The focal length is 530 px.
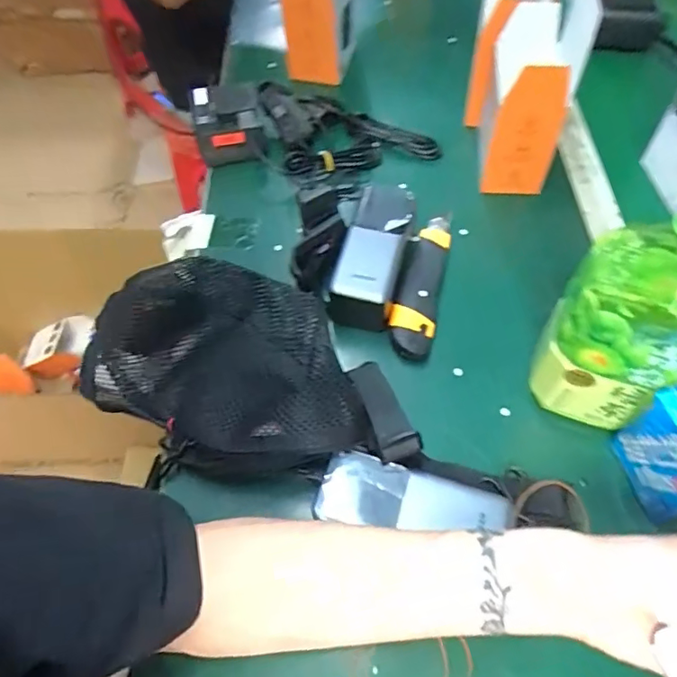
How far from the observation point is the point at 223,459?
412 mm

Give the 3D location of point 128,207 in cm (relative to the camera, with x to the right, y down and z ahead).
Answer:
(-57.8, -36.5, 151.2)

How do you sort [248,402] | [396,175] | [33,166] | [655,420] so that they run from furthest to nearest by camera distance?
[33,166], [396,175], [248,402], [655,420]

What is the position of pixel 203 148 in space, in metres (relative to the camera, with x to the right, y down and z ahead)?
(-0.140, -0.200, 0.566)

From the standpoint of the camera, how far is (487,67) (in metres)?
0.52

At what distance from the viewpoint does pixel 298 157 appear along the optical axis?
1.828 feet

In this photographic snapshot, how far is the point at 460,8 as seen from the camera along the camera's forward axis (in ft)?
2.40

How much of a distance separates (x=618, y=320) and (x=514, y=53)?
32.4 cm

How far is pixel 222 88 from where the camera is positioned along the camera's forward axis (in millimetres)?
555

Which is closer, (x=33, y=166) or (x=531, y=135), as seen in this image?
(x=531, y=135)

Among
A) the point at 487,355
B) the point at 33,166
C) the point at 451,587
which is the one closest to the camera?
the point at 451,587

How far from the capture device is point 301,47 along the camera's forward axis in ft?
2.19

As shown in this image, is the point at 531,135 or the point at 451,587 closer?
the point at 451,587

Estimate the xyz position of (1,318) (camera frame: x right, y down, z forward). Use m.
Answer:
(-0.669, -0.042, 1.117)

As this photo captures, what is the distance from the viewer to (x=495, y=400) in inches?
18.07

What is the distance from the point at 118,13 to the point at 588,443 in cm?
143.3

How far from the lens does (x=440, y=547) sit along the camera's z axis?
0.30 metres

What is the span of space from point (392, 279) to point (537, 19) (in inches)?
10.53

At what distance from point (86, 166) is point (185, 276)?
4.355 feet

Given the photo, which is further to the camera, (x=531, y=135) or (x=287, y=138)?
(x=287, y=138)

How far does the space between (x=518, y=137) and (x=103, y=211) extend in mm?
1342

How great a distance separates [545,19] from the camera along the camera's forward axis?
0.45m

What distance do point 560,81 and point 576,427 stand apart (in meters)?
0.28
